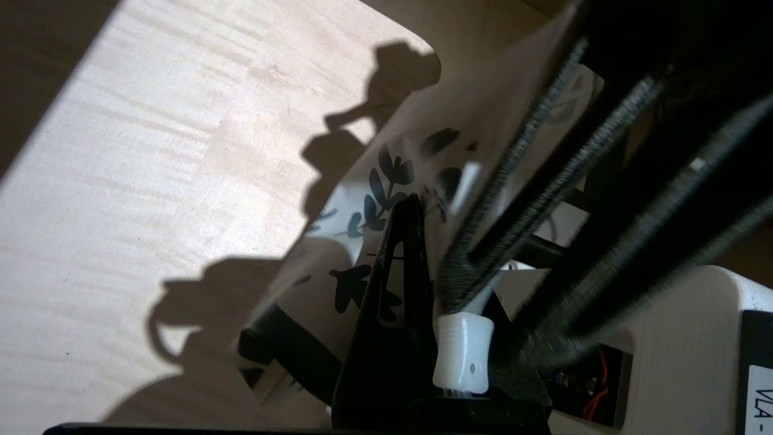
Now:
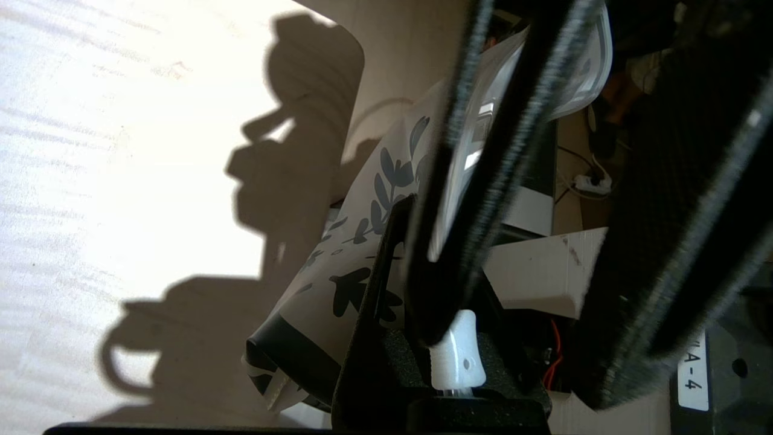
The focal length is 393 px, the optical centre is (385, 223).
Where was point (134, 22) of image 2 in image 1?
[240, 27]
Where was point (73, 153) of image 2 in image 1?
[179, 143]
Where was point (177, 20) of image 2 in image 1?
[276, 27]
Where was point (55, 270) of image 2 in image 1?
[155, 245]
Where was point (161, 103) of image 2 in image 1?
[255, 103]
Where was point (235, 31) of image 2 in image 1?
[326, 39]
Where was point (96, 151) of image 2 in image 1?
[198, 143]
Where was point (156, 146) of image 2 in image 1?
[247, 142]
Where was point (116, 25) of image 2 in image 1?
[225, 29]
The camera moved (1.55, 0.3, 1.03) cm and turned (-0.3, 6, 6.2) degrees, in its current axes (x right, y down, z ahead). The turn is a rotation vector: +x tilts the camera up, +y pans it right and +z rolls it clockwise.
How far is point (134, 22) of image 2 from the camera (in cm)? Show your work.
In image 1: (240, 27)
Lens distortion: small
With the camera's turn undone = (240, 27) rotated by (0.3, -6, -6.2) degrees = (169, 35)
Disparity in x = 169 - 134 = 35 px
Pixels from centre = 169 - 385 = -216 px
Depth = (focal length * move right - pixels from centre * move ahead) / disparity = (393 * 1.55 - (-216) * 1.03) / 35 = (609.15 - (-222.48)) / 35 = 831.63 / 35 = 23.8 cm
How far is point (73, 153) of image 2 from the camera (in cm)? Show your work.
In image 1: (179, 143)
Lens distortion: small
With the camera's turn undone = (179, 143) rotated by (0.3, -6, -6.2) degrees = (115, 162)
Disparity in x = 115 - 73 = 42 px
Pixels from centre = 115 - 385 = -270 px
Depth = (focal length * move right - pixels from centre * move ahead) / disparity = (393 * 1.55 - (-270) * 1.03) / 42 = (609.15 - (-278.1)) / 42 = 887.25 / 42 = 21.1 cm
